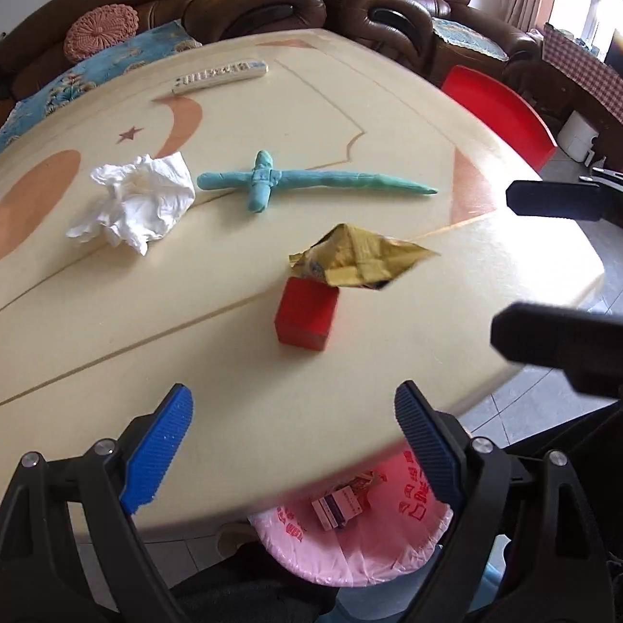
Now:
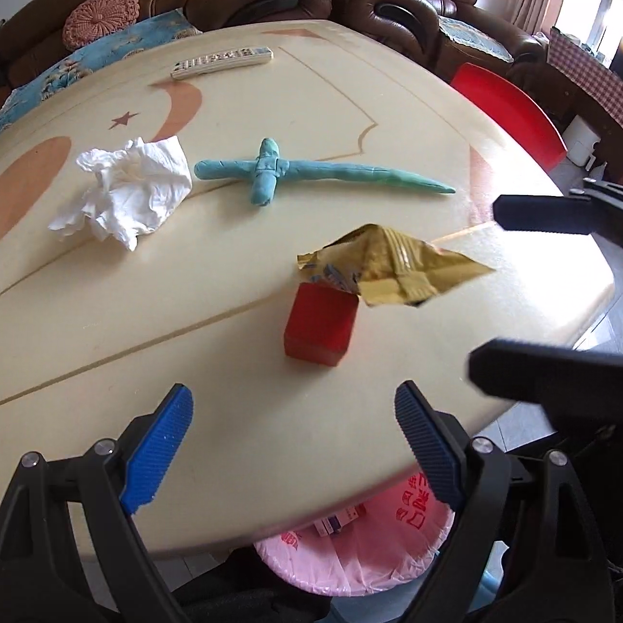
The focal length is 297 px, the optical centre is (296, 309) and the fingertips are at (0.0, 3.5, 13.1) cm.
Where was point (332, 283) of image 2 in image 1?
[317, 277]
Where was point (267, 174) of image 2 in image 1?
[262, 183]
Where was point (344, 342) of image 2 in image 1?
[328, 328]
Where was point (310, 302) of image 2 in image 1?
[297, 294]
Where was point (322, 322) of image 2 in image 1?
[308, 311]
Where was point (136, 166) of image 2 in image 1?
[143, 179]
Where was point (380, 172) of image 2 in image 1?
[365, 177]
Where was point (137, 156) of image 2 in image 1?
[145, 171]
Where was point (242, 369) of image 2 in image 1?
[241, 356]
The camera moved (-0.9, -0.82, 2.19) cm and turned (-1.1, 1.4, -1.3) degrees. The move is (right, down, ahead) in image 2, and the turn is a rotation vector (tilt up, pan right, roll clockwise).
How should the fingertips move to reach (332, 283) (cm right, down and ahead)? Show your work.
Match in image 1: (317, 277)
Lens distortion: small
Without the rotation = (317, 277) rotated by (1.1, -1.4, 1.3) degrees = (311, 272)
Shift in x = 311 - 332 = -21 px
Pixels from centre = 311 - 296 = 15 px
Depth = (focal length · move right - pixels from centre · move ahead) / shift = (297 · (-0.9) - 15 · 2.19) / (-21) = (-267.3 - 32.85) / (-21) = -300.15 / (-21) = 14.3 cm
Right of the camera = (x - centre x) · depth / focal length = (332 - 296) · 14.3 / 297 = 1.7 cm
Down from the camera = (y - centre y) · depth / focal length = (283 - 309) · 14.3 / 297 = -1.3 cm
Offset = (right, down, depth) - fingertips = (1.7, -1.3, 14.3) - (0.0, 3.5, 13.1) = (1.7, -4.8, 1.2) cm
If I closed now, would that point be between the fingertips? no
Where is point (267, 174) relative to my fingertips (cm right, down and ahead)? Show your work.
Match in image 1: (262, 183)
Lens distortion: small
Without the rotation = (262, 183) rotated by (1.1, -1.4, 1.3) degrees = (257, 175)
Shift in x = 257 - 267 = -10 px
Pixels from centre = 257 - 296 = -39 px
Depth = (focal length · move right - pixels from centre · move ahead) / shift = (297 · (-0.9) - (-39) · 2.19) / (-10) = (-267.3 - (-85.41)) / (-10) = -181.89 / (-10) = 18.2 cm
Right of the camera ≈ -1.9 cm
Down from the camera ≈ -9.0 cm
Offset = (right, down, depth) - fingertips = (-1.9, -9.0, 18.2) - (0.0, 3.5, 13.1) = (-1.9, -12.5, 5.1) cm
If I closed now, would that point be between the fingertips? no
